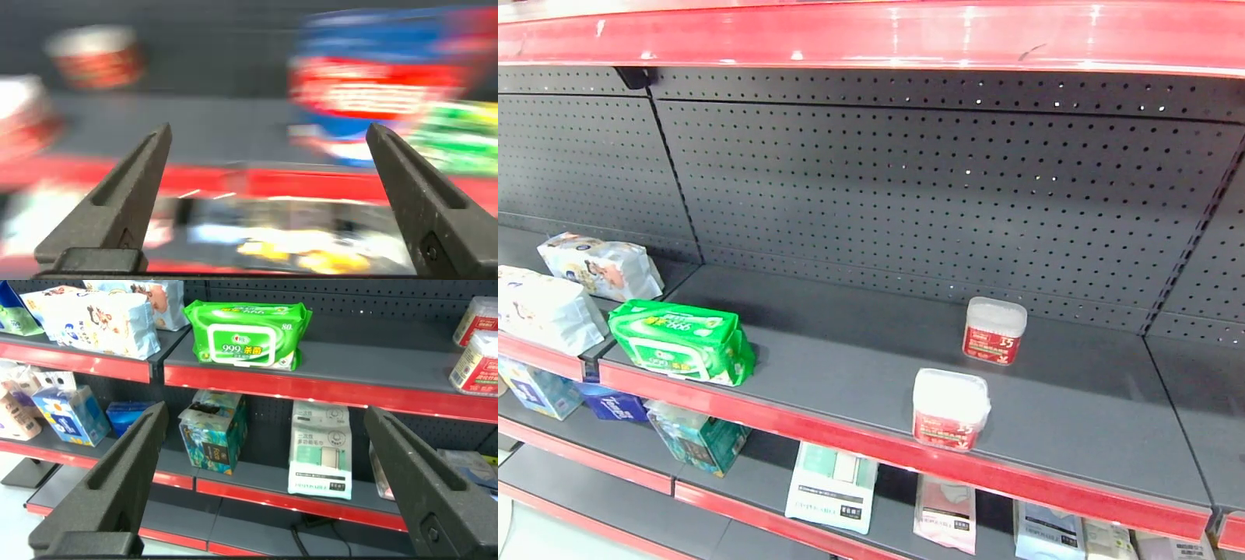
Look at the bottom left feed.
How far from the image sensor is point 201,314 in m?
0.412

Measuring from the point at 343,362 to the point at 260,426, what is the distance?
1.479ft

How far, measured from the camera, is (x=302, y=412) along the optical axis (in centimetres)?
76.9

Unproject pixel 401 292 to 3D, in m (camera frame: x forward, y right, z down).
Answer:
(0.576, 0.343, -0.293)

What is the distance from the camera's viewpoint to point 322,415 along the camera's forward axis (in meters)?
0.761

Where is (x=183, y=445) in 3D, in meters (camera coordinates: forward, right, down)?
(0.822, -0.210, 0.075)

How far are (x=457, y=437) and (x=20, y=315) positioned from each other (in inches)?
46.26

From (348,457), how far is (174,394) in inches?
22.90

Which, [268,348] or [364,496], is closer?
[268,348]

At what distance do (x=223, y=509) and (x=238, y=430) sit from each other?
42.4cm

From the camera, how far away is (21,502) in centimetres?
112.3

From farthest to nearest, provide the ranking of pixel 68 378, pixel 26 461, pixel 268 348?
1. pixel 26 461
2. pixel 68 378
3. pixel 268 348

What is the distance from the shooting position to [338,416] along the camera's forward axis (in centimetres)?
75.7

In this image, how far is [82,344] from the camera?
0.491 m

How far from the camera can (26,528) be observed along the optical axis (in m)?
1.049

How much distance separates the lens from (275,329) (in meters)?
0.409

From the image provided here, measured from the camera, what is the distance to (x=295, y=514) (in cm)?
100.9

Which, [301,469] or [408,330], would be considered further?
[301,469]

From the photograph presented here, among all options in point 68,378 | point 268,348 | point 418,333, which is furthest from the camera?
point 68,378

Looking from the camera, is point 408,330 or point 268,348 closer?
point 268,348

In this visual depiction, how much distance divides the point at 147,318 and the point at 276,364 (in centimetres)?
24.8

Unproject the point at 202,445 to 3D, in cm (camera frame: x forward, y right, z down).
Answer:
(67.7, -12.4, 5.9)

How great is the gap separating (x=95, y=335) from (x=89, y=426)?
39.4 cm
